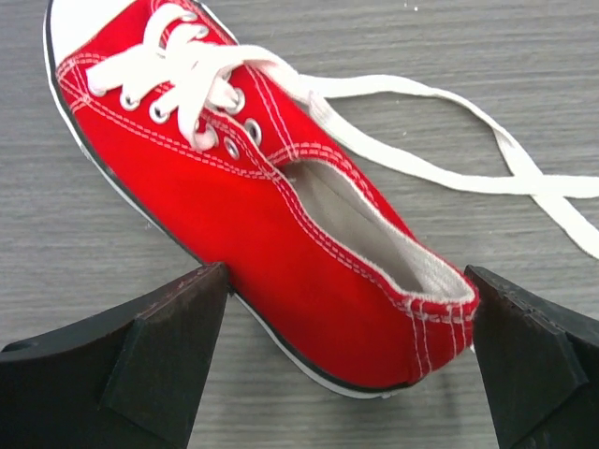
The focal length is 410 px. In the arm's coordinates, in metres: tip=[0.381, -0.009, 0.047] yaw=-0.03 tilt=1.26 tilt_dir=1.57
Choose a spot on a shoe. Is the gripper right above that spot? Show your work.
Shoe: at (193, 131)
Where the gripper would land: (342, 275)
Offset right in the image ≈ -0.051 m
Offset up in the image ≈ 0.045 m
Image right, in the arm's axes = (cos(yaw), sin(yaw)) = (cos(-0.03), sin(-0.03)) = (1.000, -0.030)
Image up, in the arm's axes = (-sin(yaw), cos(yaw)) = (0.030, 1.000)
Move = offset right × image right + offset up × image up = -0.051 × (1.000, -0.030) + 0.045 × (0.030, 1.000) = (-0.050, 0.047) m
New position = tip + move = (0.381, -0.009) + (-0.050, 0.047) = (0.331, 0.038) m
Distance to move = √((-0.050)² + 0.047²) = 0.069 m
Lined up (within 0.02 m)? 0.069 ≥ 0.02, so no
